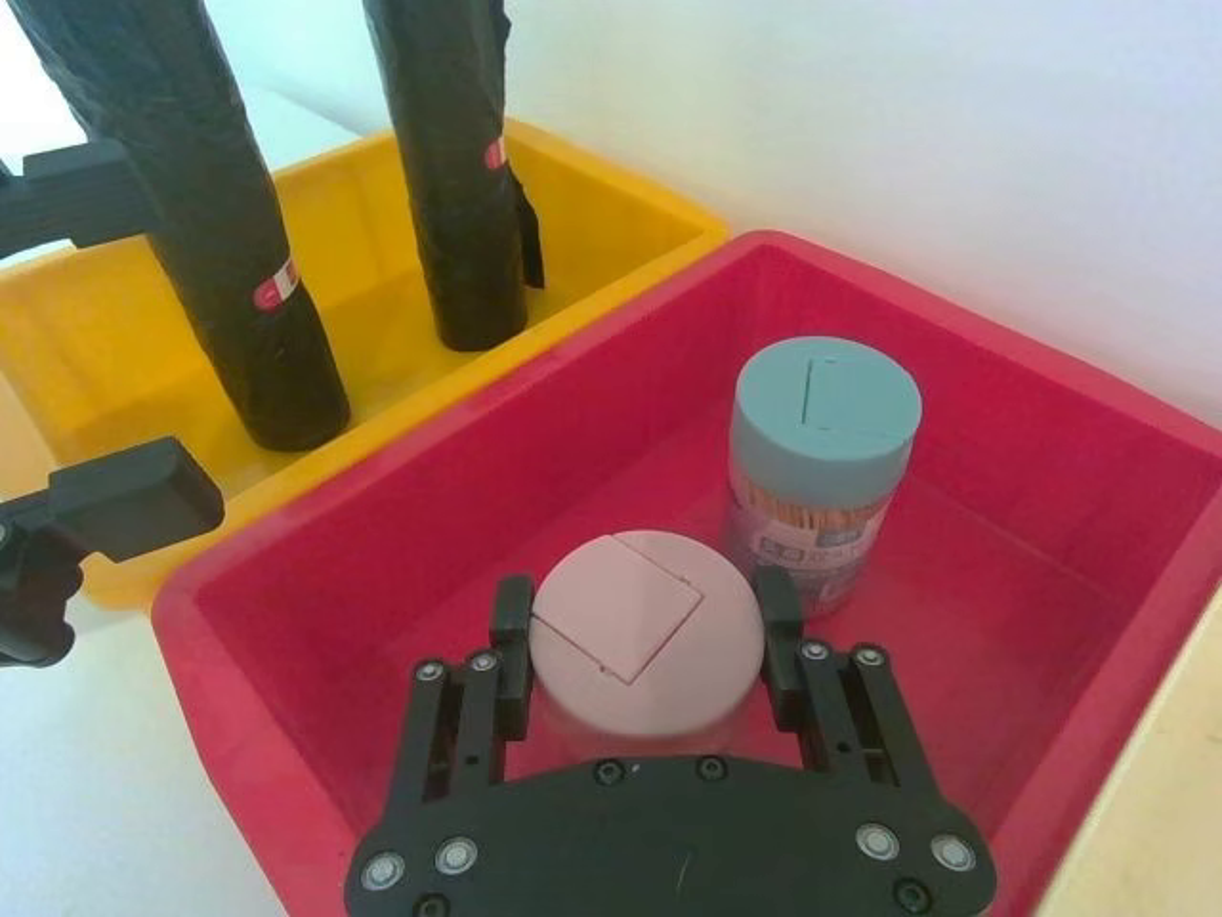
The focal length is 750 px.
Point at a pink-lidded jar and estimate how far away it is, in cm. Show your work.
Pixel: (631, 665)
Endpoints: (529, 634), (762, 634)
Span in the image = 762 - 529 = 233 px
Real span ≈ 4.9 cm
Distance from the camera = focal length · real span / span in the image = 750 · 4.9 / 233 = 15.8 cm
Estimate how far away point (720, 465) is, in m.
0.292
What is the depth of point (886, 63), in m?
0.264
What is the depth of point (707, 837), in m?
0.102
